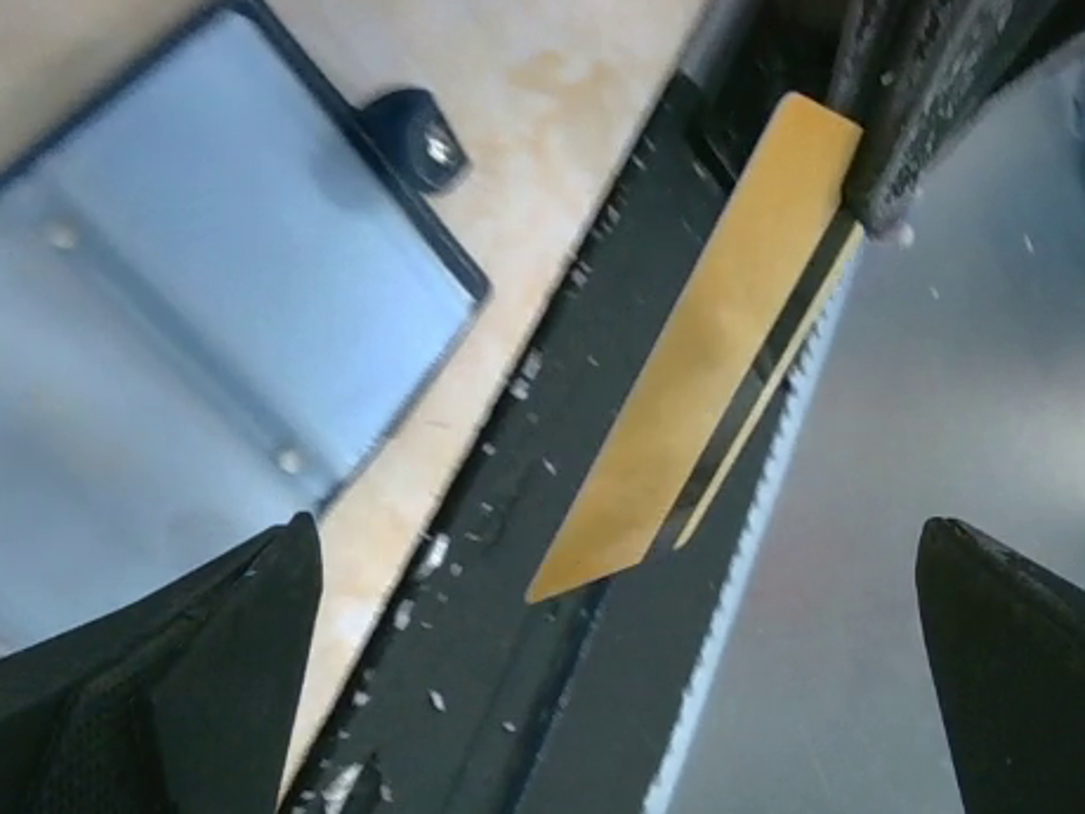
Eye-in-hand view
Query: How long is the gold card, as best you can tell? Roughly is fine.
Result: 83 mm
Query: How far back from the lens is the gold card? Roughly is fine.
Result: 161 mm
